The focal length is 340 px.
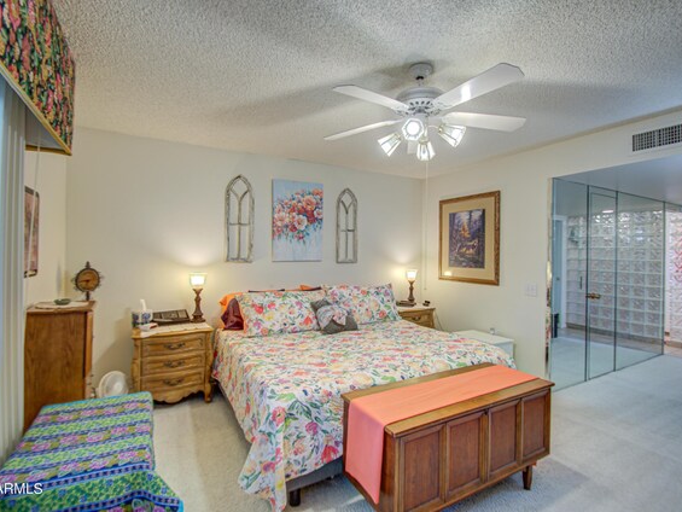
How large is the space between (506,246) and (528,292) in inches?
22.7

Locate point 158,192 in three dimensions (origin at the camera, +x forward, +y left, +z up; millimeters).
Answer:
(3473, 1861, 647)

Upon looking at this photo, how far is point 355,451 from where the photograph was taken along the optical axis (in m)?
1.81

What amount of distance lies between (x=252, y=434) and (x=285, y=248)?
7.77ft

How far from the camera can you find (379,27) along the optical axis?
5.57 feet

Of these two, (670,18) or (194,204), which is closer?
(670,18)

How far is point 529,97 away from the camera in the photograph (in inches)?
96.3

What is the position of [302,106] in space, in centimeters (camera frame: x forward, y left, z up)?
(264, 30, 116)

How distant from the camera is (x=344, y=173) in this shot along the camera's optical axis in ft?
14.9

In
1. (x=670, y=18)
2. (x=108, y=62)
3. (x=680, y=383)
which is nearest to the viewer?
(x=670, y=18)

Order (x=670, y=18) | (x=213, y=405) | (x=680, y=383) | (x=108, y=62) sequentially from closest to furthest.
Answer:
(x=670, y=18) < (x=108, y=62) < (x=213, y=405) < (x=680, y=383)

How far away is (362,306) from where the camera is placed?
377 cm

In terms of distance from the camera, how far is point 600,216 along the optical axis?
3976 mm

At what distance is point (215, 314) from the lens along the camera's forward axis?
3.72m

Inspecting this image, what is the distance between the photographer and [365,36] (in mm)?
1777

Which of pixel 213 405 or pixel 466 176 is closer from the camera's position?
pixel 213 405

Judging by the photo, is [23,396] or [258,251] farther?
[258,251]

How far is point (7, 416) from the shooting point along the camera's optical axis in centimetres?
149

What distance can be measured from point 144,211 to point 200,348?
148 centimetres

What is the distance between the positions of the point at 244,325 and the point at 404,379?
167 centimetres

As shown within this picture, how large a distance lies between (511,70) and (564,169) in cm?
242

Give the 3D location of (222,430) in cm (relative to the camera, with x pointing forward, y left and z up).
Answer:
(275, 96, -141)

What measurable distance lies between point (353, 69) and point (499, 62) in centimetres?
87
